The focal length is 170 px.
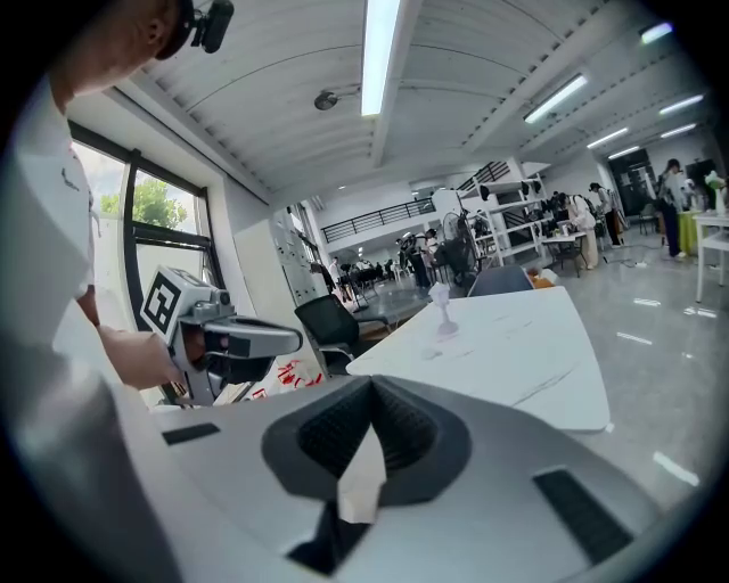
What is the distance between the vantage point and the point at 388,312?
308.5 cm

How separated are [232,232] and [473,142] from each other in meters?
4.096

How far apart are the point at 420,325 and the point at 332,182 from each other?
110.16 inches

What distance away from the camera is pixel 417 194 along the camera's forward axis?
16.857 ft

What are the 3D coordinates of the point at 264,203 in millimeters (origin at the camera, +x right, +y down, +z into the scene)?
(-1777, -1440, 2403)

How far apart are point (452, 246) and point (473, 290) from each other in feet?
5.279

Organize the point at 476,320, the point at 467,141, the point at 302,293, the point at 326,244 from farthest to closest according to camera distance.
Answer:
the point at 326,244
the point at 467,141
the point at 302,293
the point at 476,320

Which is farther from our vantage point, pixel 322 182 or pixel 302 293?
pixel 322 182

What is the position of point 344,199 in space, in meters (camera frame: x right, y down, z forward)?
(-0.839, -2.757, 4.862)

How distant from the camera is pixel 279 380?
1282 mm

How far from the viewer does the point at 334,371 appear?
1.239 metres

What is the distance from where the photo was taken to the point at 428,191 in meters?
5.143

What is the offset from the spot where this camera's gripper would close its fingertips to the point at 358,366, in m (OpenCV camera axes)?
(-0.042, 0.220, 0.478)

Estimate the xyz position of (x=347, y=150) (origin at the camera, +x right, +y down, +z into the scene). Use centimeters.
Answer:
(-36.8, -212.5, 218.9)

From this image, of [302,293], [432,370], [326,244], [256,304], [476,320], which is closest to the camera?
[432,370]

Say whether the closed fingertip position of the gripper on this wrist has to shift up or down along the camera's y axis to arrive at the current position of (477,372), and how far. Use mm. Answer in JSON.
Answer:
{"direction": "down", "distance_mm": 146}

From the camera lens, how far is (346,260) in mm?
4421

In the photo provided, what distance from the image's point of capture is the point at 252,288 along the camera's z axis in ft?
4.831

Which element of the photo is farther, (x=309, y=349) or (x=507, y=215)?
(x=507, y=215)

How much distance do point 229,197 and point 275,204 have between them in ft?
3.986

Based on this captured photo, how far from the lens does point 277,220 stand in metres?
2.824

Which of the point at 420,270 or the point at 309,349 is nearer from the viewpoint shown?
the point at 309,349

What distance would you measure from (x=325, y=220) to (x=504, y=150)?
5.101m

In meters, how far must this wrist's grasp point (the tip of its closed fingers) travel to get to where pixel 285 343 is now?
0.112

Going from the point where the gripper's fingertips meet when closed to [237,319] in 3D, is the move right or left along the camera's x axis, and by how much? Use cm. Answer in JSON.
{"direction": "left", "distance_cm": 16.6}

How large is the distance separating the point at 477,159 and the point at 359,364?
14.102ft

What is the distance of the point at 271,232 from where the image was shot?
144.3 centimetres
